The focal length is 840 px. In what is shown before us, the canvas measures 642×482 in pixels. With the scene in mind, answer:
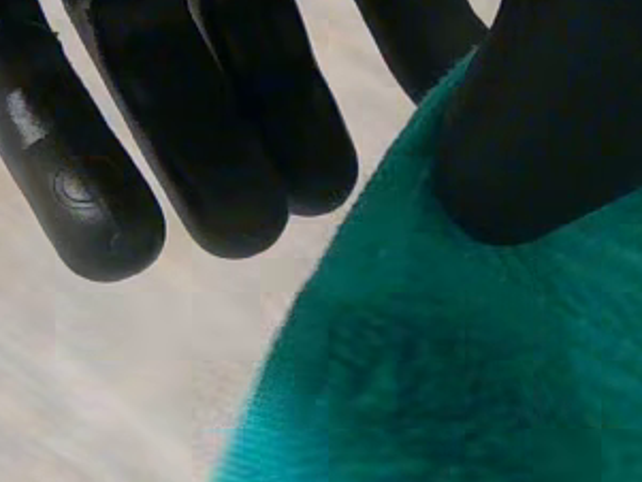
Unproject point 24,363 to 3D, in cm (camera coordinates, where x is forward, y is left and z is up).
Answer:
(59.0, 20.9, -8.7)

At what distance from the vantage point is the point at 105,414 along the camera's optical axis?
1.991 feet

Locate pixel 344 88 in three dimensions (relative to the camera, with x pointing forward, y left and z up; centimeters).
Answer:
(60.9, -1.7, 11.0)

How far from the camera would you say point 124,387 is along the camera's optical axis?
0.607 m

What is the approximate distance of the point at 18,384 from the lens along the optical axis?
0.591 m

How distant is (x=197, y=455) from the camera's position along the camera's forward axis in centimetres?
62.6

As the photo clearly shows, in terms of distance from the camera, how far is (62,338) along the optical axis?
59.3 centimetres

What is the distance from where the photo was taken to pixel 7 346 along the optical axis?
0.586 meters

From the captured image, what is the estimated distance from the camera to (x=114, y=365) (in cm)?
60.3

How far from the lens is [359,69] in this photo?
60.9cm

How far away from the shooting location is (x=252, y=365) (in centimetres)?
62.5

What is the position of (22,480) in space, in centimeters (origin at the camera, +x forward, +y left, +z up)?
(60.1, 21.6, -17.4)
